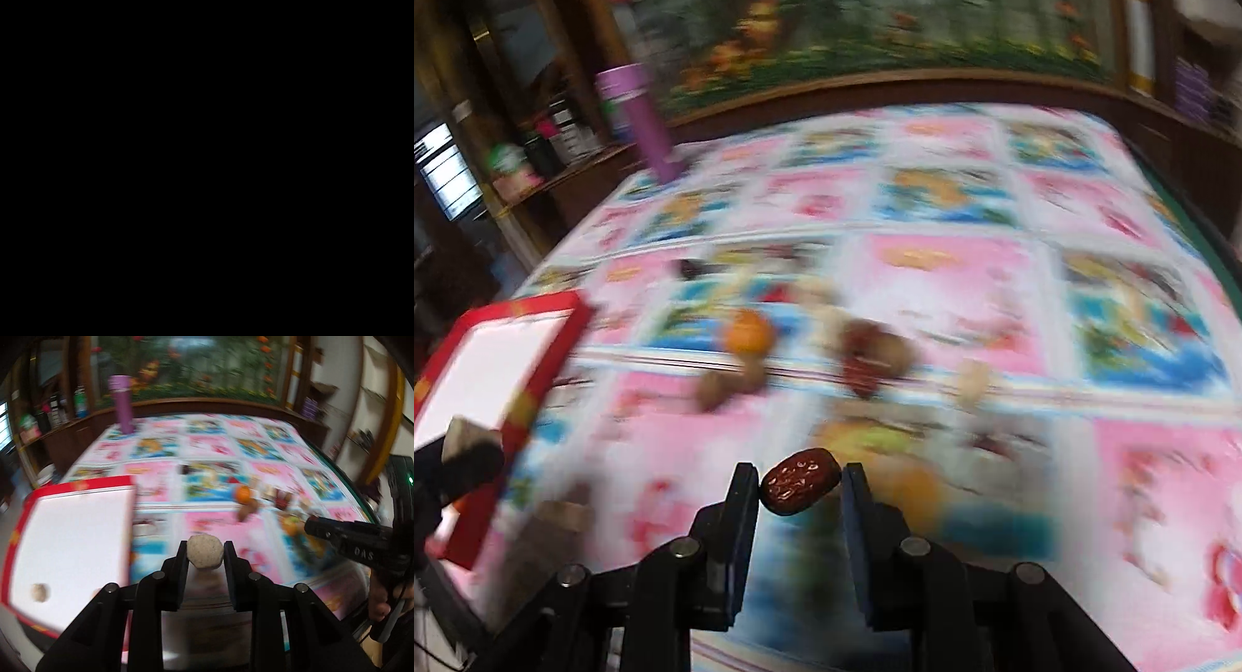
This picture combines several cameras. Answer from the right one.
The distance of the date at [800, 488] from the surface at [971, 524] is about 3 in.
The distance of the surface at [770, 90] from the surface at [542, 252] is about 62 in.
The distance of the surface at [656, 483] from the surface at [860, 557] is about 6 in.
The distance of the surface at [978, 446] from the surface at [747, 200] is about 14 in.
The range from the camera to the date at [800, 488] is 4 in.
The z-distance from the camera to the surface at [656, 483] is 7 in.
